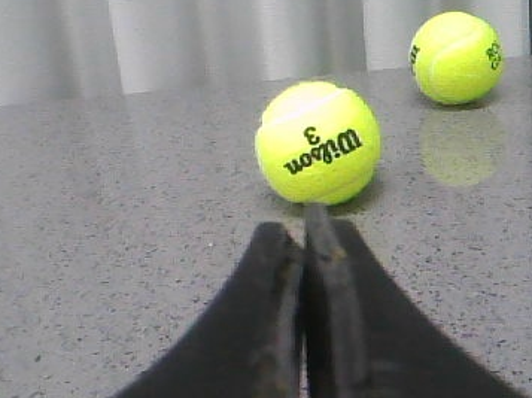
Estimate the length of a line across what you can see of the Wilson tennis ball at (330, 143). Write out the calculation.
Real size ~ 6.7 cm
Opposite edges: (255, 143), (380, 143)
Size in pixels = 380 - 255 = 125 px
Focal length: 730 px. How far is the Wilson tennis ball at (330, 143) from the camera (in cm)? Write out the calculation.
Distance = focal length * real size / size in pixels = 730 * 6.7 / 125 = 39.1 cm
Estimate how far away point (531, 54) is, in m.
0.671
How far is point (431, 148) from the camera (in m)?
0.466
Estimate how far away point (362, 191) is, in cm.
41.6
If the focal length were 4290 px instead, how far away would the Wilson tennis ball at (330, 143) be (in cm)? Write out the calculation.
Distance = focal length * real size / size in pixels = 4290 * 6.7 / 125 = 229.9 cm
